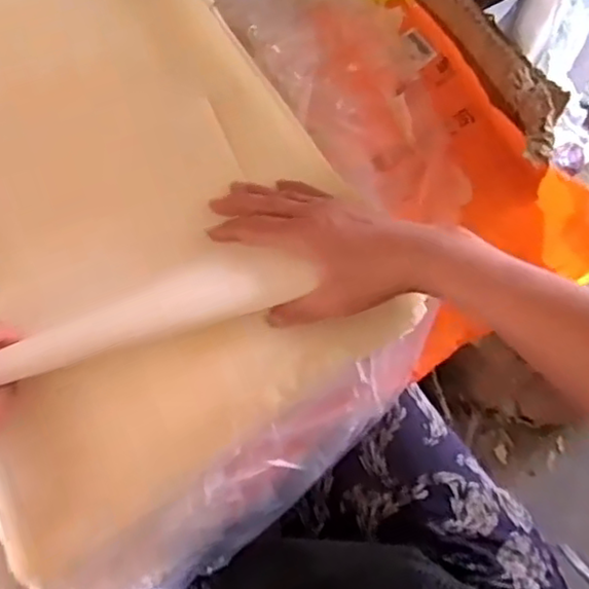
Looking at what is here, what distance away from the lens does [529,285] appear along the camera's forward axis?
0.420m

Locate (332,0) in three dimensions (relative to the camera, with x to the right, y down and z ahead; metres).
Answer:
(0.038, -0.289, 0.615)

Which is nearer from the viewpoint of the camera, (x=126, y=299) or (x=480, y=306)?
(x=480, y=306)

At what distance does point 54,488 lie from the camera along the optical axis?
45.3cm

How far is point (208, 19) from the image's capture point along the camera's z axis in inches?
21.81

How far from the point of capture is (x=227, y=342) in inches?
18.90

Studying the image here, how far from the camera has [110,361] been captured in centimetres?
46.8

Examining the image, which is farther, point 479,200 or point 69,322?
point 479,200

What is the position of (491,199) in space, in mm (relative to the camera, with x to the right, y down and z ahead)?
(173, -89, 615)

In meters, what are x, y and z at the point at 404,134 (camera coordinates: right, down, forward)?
(0.094, -0.140, 0.572)

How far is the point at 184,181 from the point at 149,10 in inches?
6.92

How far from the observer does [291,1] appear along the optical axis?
590mm

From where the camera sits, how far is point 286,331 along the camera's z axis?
0.488 meters

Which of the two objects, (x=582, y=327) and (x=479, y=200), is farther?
(x=479, y=200)

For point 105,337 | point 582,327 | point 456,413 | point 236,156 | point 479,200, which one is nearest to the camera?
point 582,327

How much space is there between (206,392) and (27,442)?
0.124m

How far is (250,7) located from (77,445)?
0.395 m

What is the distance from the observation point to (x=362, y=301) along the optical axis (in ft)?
1.497

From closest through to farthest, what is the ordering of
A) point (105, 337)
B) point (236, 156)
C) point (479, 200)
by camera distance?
1. point (105, 337)
2. point (236, 156)
3. point (479, 200)

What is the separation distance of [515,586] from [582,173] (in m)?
0.696

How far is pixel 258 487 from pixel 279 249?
0.169m

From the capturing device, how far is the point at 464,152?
0.620m

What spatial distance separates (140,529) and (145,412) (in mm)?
73
